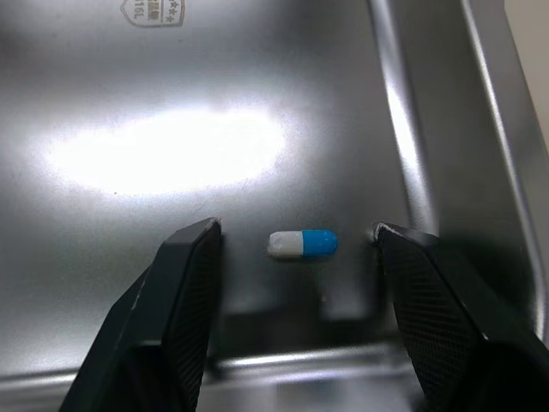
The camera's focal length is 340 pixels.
Estimate the true distance between the spot at pixel x=33, y=174 and the spot at pixel x=159, y=103. I need it in inches.
=> 1.8 inches
Could you estimate how far the spot at pixel x=404, y=245 is from the camera, in inches?
=> 3.3 inches
what depth is the spot at pixel x=33, y=174 at
I need it in inches.
=> 4.2 inches
Let me know the depth of the spot at pixel x=270, y=112. I need it in inches.
=> 4.5 inches
So how far is the spot at pixel x=270, y=112 from the spot at pixel x=302, y=78, in inches?
=> 0.7 inches
How far back from the lens is the spot at pixel x=456, y=68, in inches?
=> 3.9 inches
depth of the spot at pixel x=304, y=33
I need it in inches.
=> 4.8 inches
